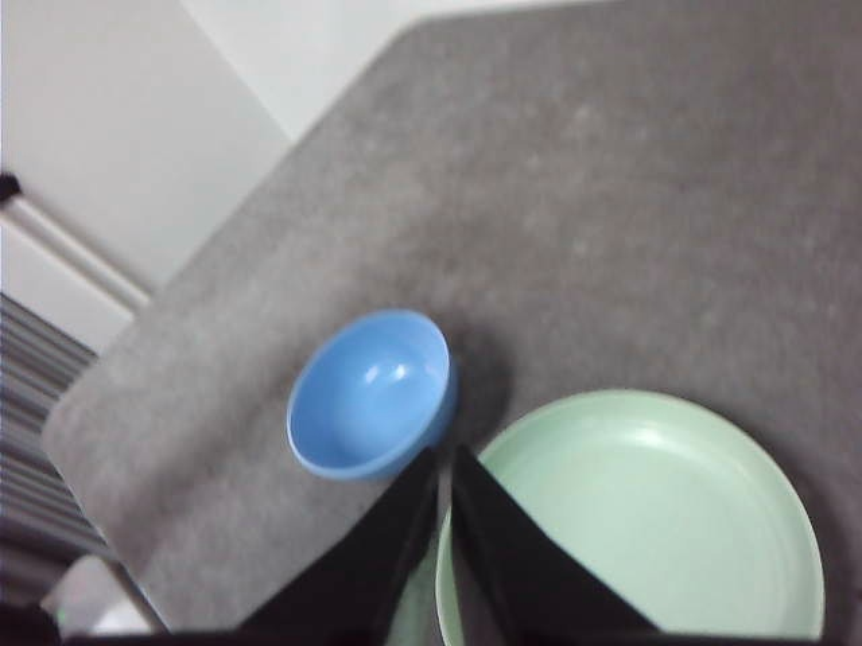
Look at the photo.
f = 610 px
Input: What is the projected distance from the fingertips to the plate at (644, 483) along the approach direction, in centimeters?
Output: ~19.1 cm.
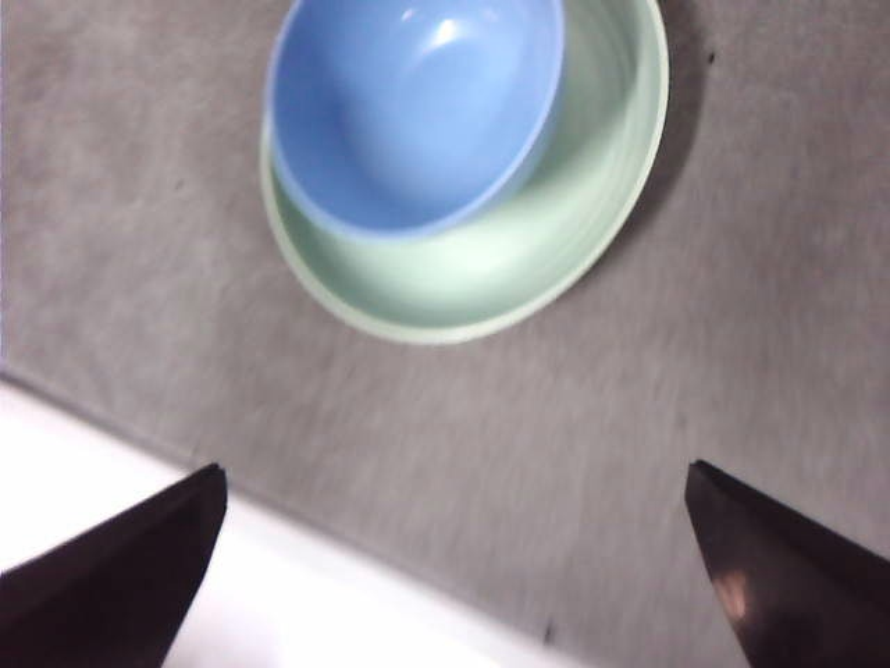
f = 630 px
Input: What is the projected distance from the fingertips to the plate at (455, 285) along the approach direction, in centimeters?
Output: ~18.1 cm.
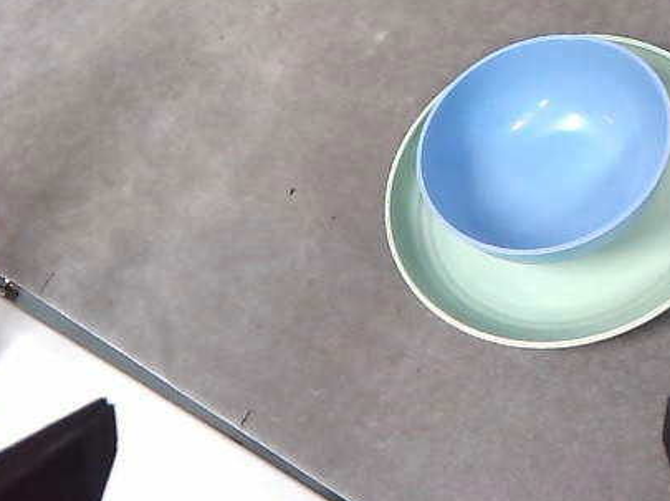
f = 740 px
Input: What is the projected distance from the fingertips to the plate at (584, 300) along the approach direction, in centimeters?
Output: ~26.3 cm.
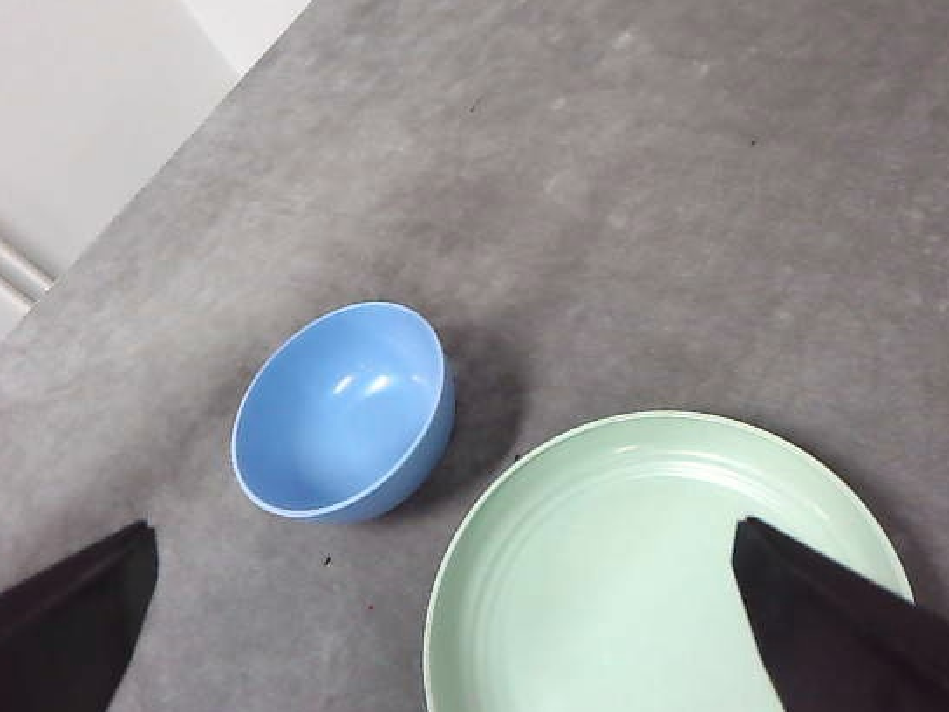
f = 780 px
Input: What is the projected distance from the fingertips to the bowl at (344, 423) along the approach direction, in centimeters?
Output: ~32.6 cm.
